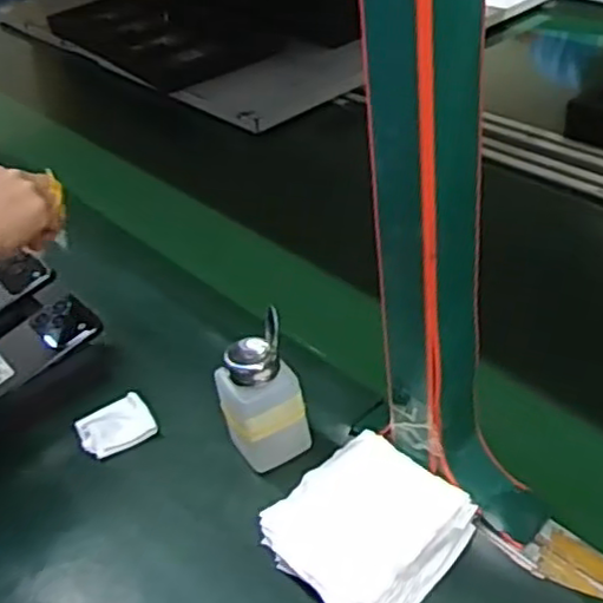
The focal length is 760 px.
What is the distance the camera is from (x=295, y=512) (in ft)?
1.747

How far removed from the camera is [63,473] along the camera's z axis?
24.59 inches

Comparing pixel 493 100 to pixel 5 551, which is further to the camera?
pixel 493 100

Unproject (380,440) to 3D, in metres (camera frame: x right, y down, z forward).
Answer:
(0.060, 0.106, 0.574)

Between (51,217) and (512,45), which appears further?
(512,45)

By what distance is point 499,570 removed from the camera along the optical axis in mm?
496

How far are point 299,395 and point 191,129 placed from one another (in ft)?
2.399

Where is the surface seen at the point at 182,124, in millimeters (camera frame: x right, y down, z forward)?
(-184, -273, 1212)

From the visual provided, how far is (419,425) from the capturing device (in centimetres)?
52.6

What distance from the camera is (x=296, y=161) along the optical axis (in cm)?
124.0

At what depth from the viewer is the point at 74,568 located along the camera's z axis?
542mm

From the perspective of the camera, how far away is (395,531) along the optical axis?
0.505 meters

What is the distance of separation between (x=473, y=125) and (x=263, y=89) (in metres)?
0.912

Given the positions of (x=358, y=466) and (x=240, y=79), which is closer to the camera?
(x=358, y=466)

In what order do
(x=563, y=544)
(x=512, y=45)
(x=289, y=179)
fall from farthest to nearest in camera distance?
(x=512, y=45) > (x=289, y=179) > (x=563, y=544)

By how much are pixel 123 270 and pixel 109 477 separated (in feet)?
1.163

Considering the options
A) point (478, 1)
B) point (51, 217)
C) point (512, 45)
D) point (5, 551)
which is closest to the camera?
point (478, 1)

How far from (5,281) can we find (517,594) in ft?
1.720

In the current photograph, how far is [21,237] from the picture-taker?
0.660m

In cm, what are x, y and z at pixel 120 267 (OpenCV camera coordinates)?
(-21.1, -3.9, 90.9)

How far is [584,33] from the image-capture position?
1.848 m

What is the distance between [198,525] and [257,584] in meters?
0.071

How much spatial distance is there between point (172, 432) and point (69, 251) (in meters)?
0.281
